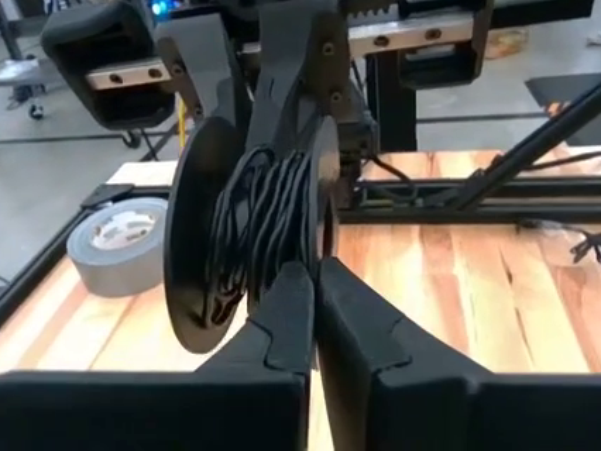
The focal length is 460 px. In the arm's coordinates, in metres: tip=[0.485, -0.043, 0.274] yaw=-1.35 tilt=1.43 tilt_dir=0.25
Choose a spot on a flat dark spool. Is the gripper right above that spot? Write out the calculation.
Flat dark spool: at (227, 247)
Going straight down, the gripper lands at: (315, 281)
Error right in the image ≈ -0.021 m
Error up in the image ≈ 0.010 m
Image right, in the arm's axes = (cos(yaw), sin(yaw)) = (cos(-1.35), sin(-1.35)) = (0.219, -0.976)
Image up, in the arm's axes = (-sin(yaw), cos(yaw)) = (0.976, 0.219)
Move = error right * image right + error up * image up = -0.021 * (0.219, -0.976) + 0.010 * (0.976, 0.219) = (0.005, 0.023) m
New position = tip + move = (0.485, -0.043) + (0.005, 0.023) = (0.490, -0.020) m
Distance to move = sqrt(0.005^2 + 0.023^2) = 0.024 m
Lined up (within 0.02 m)? 0.024 >= 0.02, so no
